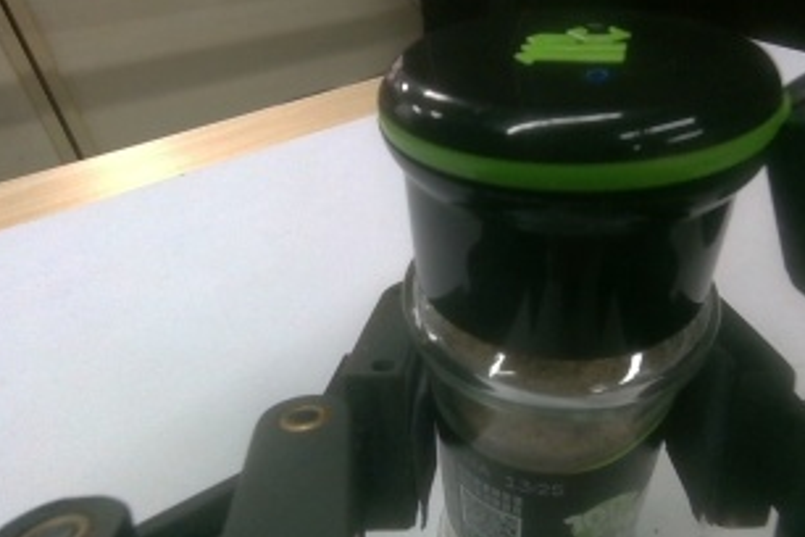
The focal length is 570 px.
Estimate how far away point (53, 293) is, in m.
0.199
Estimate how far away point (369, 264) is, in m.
0.212
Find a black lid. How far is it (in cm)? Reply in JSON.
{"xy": [540, 101], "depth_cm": 4.5}
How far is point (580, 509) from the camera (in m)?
0.072
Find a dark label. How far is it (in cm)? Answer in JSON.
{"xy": [545, 525], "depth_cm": 7.4}
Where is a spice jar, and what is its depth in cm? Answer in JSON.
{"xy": [580, 127], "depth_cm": 4.2}
